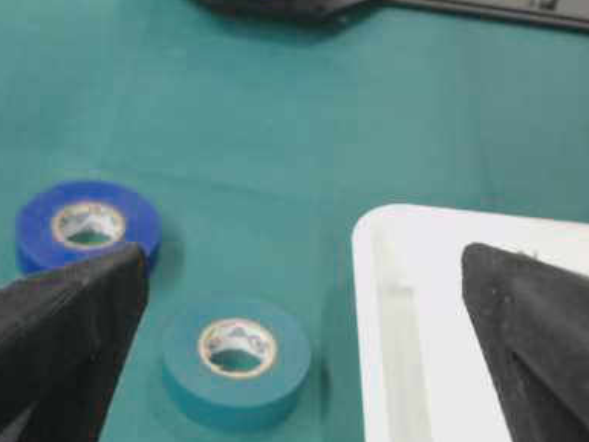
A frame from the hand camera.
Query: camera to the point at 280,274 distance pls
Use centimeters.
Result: The point at 280,274 sits about 53.0 cm away.
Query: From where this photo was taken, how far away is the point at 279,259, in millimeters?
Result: It's roughly 539 mm from the lens.
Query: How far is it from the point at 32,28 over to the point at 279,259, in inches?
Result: The distance is about 10.0 in.
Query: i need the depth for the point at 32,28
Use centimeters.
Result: About 66.3 cm.
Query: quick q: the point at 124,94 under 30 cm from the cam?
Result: No.
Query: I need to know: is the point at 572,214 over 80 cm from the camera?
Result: No.
